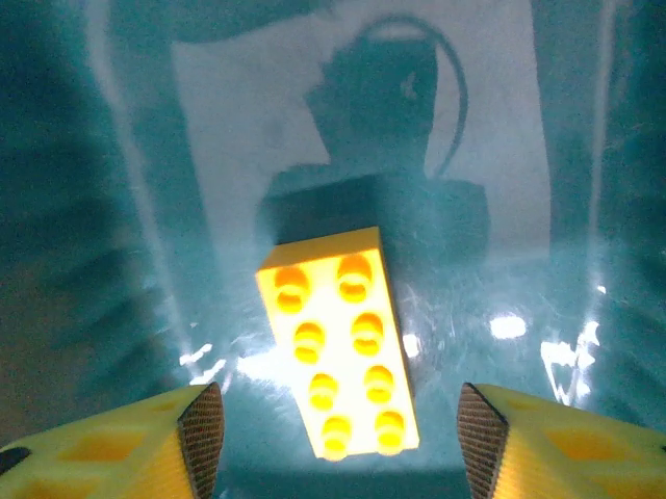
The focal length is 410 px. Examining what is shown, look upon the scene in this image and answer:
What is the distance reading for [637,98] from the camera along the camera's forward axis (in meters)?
0.09

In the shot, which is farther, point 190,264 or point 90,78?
point 190,264

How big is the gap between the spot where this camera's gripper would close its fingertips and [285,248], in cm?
4.5

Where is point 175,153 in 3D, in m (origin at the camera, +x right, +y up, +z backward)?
(-0.044, 0.028, -0.113)

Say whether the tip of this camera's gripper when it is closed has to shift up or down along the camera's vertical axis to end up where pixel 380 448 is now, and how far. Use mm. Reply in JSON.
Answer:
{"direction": "down", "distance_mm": 22}

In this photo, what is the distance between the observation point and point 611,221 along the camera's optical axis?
10.6 centimetres

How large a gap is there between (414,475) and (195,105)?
14.5cm

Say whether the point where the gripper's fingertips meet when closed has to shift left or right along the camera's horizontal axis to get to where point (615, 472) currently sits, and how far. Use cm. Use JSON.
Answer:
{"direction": "right", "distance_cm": 3.8}

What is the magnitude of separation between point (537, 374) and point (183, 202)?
4.76 inches

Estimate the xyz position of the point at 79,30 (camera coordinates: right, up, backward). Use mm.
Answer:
(-64, 56, -101)

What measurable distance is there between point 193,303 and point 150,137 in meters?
0.05

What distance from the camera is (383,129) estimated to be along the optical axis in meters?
0.11

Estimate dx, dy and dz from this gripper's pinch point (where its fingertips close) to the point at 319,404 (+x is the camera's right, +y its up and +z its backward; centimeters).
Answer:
(-0.5, -0.8, -2.2)

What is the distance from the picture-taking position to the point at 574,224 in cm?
10.9

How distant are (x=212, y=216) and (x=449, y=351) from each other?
8.4 centimetres

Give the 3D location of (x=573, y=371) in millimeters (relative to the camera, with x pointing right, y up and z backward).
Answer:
(75, -37, -126)

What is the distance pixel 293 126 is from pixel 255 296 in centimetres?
5.3

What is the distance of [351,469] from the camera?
0.15m

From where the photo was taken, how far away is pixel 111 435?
0.229 feet

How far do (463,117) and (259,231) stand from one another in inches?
2.50

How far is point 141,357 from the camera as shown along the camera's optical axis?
5.00 inches

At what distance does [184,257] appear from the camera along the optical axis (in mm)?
124

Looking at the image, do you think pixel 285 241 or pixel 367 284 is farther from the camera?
pixel 285 241

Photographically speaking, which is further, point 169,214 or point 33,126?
point 169,214

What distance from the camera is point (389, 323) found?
0.346 feet
